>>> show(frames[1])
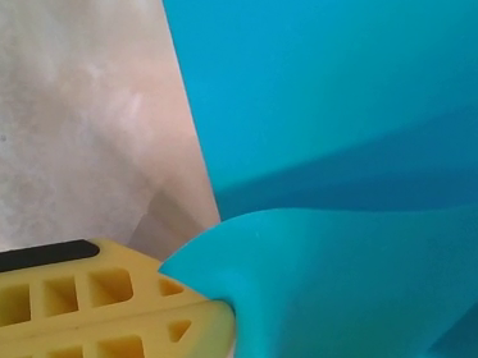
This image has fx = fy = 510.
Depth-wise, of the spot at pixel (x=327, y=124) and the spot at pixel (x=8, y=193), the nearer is the spot at pixel (x=327, y=124).
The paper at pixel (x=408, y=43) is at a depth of 92 mm.
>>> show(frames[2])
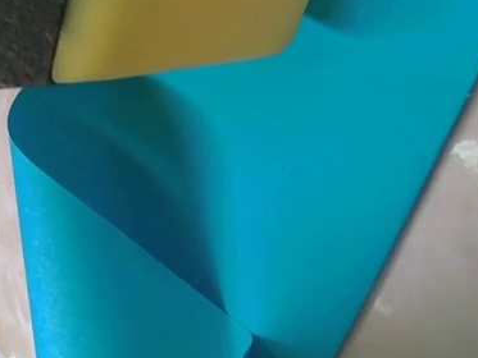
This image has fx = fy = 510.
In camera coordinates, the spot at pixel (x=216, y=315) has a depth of 102 mm.
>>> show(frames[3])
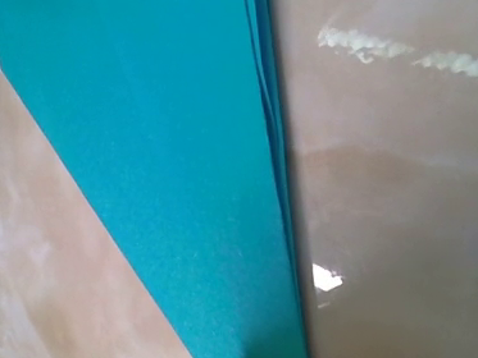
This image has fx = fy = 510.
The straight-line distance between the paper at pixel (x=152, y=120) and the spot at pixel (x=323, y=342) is 49 mm.
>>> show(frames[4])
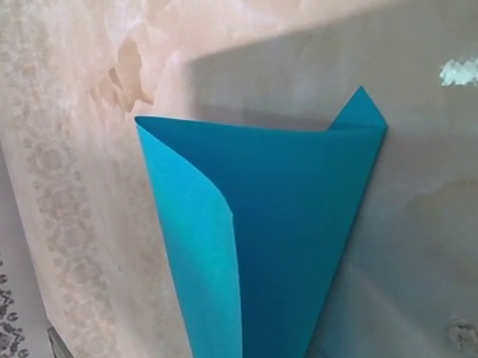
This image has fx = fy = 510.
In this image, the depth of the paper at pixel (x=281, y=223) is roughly 100 mm.
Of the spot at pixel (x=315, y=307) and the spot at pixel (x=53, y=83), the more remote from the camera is the spot at pixel (x=53, y=83).
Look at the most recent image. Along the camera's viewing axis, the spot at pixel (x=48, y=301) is 626 mm out.
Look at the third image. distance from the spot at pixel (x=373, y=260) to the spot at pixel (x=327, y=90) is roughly 25 mm
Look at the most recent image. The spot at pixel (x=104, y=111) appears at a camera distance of 243 mm.
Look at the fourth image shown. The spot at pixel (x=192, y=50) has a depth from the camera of 155 mm.
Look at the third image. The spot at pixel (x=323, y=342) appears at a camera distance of 78 mm.
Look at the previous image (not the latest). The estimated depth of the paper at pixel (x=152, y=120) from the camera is 93 mm.
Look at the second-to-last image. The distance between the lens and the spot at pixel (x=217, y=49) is 78 mm.
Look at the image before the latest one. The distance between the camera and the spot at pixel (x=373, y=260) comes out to 70 mm.
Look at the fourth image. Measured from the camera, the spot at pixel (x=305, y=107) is 117 mm away.
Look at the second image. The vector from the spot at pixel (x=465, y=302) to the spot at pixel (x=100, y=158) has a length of 86 mm.
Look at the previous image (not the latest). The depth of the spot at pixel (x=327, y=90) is 71 mm.
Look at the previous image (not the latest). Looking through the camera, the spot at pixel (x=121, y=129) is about 101 mm away.
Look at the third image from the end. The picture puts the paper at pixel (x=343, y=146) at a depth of 85 mm.
